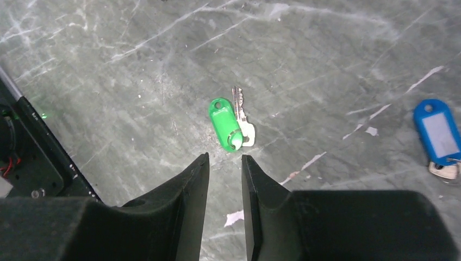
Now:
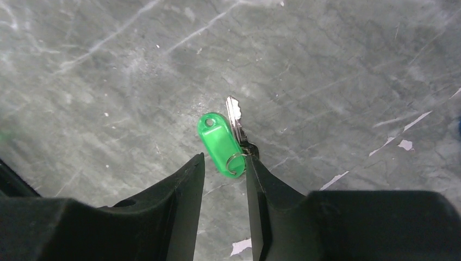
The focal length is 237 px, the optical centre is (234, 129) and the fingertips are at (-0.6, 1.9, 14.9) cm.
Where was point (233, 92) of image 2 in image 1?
[238, 83]
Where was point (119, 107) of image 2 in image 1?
[150, 91]
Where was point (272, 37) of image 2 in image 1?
[270, 43]
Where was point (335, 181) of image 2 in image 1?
[315, 160]
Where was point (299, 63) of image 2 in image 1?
[290, 63]
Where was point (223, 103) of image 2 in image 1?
[230, 91]
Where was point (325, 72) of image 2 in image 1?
[309, 70]
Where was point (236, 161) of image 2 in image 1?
[236, 137]
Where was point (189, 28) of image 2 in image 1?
[211, 33]
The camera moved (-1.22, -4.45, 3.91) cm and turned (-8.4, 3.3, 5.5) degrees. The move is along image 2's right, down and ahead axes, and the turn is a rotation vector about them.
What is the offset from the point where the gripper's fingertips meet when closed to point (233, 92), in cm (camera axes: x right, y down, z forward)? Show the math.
Match in image 1: (238, 83)
Lens distortion: small
Corrected for the turn = (238, 83) rotated by (8.4, -3.3, -5.5) degrees = (218, 46)
Parallax in y = 46 - 92 = -46 px
Pixels from centre = 46 - 129 = -83 px
Depth = (focal length * move down - pixels from centre * move ahead) / parallax = (237 * (-4.45) - (-83) * 3.91) / (-46) = (-1054.65 - (-324.53)) / (-46) = -730.12 / (-46) = 15.9 cm
Right of the camera = (x - centre x) * depth / focal length = (233 - 234) * 15.9 / 237 = -0.1 cm
Down from the camera = (y - centre y) * depth / focal length = (92 - 129) * 15.9 / 237 = -2.5 cm
Offset = (right, down, depth) - fingertips = (-0.1, -2.5, 15.9) - (-0.6, 1.9, 14.9) = (0.5, -4.4, 1.0) cm
Between the fingers? no
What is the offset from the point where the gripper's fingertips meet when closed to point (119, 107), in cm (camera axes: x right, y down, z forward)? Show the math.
Match in image 1: (150, 91)
Lens distortion: small
Corrected for the turn = (150, 91) rotated by (8.4, -3.3, -5.5) degrees = (126, 62)
Parallax in y = 62 - 107 = -45 px
Pixels from centre = 62 - 129 = -67 px
Depth = (focal length * move down - pixels from centre * move ahead) / parallax = (237 * (-4.45) - (-67) * 3.91) / (-45) = (-1054.65 - (-261.97)) / (-45) = -792.68 / (-45) = 17.6 cm
Right of the camera = (x - centre x) * depth / focal length = (119 - 234) * 17.6 / 237 = -8.5 cm
Down from the camera = (y - centre y) * depth / focal length = (107 - 129) * 17.6 / 237 = -1.6 cm
Offset = (right, down, depth) - fingertips = (-8.5, -1.6, 17.6) - (-0.6, 1.9, 14.9) = (-7.9, -3.5, 2.7) cm
Between the fingers? no
